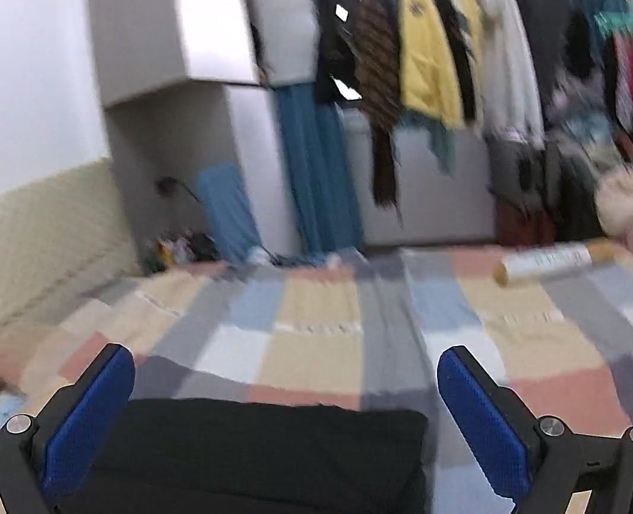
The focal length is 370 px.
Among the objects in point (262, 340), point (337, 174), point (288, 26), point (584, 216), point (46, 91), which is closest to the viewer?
point (262, 340)

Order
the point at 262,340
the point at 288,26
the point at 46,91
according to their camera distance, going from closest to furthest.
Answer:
the point at 262,340
the point at 46,91
the point at 288,26

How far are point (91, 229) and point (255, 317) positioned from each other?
2.451 ft

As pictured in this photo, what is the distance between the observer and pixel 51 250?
0.988m

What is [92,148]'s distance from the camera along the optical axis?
130.6 cm

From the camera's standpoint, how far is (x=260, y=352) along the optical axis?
84.0 cm

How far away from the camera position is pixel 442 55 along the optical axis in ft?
3.783

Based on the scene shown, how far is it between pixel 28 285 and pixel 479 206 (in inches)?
99.84

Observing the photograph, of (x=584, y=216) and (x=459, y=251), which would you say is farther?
(x=584, y=216)

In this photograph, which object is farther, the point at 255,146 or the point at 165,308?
the point at 255,146

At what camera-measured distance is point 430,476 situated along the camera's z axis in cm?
45.6

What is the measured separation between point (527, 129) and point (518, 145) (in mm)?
472

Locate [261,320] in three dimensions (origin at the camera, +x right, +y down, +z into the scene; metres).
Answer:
(-0.145, 0.170, 0.961)

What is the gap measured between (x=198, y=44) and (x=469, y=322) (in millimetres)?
1352

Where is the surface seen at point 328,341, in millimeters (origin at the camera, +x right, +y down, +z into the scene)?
(30, 199, 846)

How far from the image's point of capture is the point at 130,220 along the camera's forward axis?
4.699ft

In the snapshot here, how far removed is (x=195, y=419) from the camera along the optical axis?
44.1 cm

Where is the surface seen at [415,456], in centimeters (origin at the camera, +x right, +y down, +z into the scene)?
(13.8, 26.8, 42.6)

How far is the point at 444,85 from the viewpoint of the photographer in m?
1.198

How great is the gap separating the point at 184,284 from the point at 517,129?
4.678 feet

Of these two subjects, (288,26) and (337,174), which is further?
(337,174)

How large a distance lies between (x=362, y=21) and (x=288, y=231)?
4.556ft

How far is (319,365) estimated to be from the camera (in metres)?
0.776
